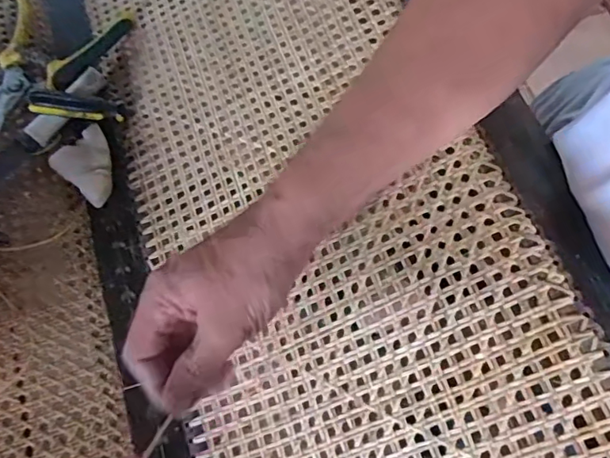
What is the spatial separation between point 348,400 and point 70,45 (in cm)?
48.2

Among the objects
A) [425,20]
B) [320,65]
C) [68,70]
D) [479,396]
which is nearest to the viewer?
[425,20]

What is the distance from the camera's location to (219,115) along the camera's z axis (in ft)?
1.636

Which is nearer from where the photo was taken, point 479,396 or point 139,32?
point 479,396

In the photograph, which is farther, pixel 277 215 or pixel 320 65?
pixel 320 65

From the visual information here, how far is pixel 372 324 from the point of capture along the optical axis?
1.302 ft

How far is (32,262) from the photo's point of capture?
46.8 centimetres

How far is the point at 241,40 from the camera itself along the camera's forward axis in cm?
51.5

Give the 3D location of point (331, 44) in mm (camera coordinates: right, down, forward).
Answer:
(24, -165, 470)

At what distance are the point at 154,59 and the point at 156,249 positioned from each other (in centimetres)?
20.9

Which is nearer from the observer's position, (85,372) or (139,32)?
(85,372)

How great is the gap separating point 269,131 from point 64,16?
0.318m

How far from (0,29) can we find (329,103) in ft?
1.316

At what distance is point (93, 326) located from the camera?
44.9cm

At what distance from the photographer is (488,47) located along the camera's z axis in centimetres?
28.8

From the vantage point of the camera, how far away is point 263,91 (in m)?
0.486

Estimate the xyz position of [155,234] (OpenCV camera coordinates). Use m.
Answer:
(-0.138, 0.005, 0.486)

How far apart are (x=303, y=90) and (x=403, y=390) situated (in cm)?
26.7

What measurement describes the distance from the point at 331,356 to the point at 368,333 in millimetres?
34

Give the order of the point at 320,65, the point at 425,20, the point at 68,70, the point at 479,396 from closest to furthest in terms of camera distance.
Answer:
1. the point at 425,20
2. the point at 479,396
3. the point at 320,65
4. the point at 68,70

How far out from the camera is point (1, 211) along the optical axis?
1.603 feet

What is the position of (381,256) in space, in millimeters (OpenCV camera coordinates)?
(59, 21, 405)

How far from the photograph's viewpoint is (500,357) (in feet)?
1.162
